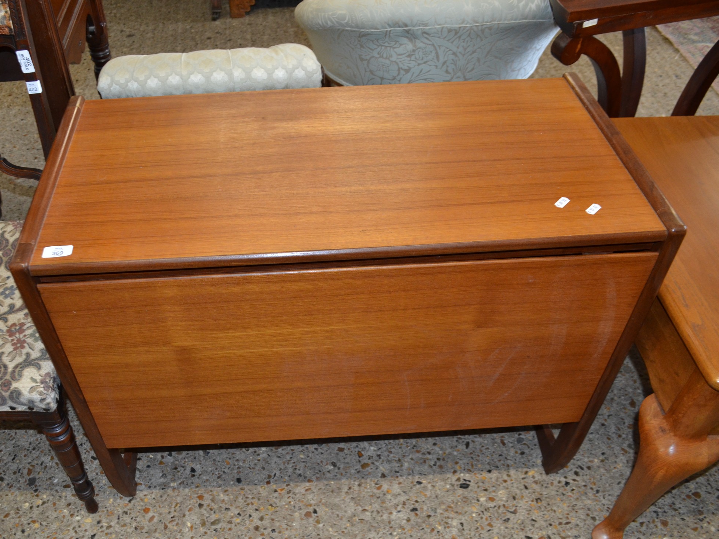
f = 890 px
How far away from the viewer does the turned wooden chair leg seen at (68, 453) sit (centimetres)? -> I'd estimate 157 cm.
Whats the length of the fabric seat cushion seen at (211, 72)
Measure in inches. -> I'd put the fabric seat cushion seen at (211, 72) at 17 in.
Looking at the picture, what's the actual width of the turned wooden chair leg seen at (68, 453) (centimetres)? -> Probably around 4 cm.
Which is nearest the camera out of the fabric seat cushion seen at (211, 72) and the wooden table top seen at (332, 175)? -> The wooden table top is the nearer one.
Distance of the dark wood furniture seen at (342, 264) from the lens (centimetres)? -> 131 cm or so.
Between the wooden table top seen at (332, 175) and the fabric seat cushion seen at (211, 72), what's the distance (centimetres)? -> Straight line: 49 cm.
